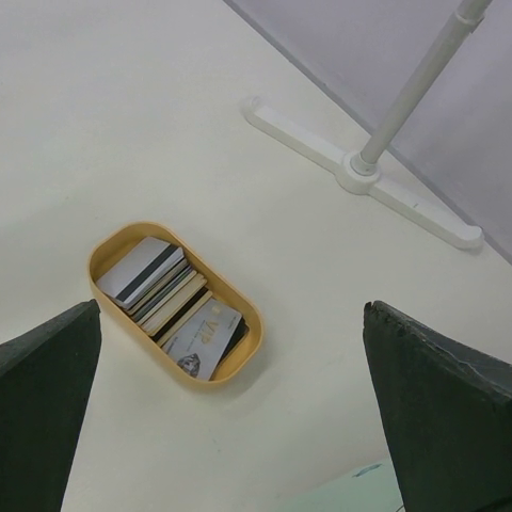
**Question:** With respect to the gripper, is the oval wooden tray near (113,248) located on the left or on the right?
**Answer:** left

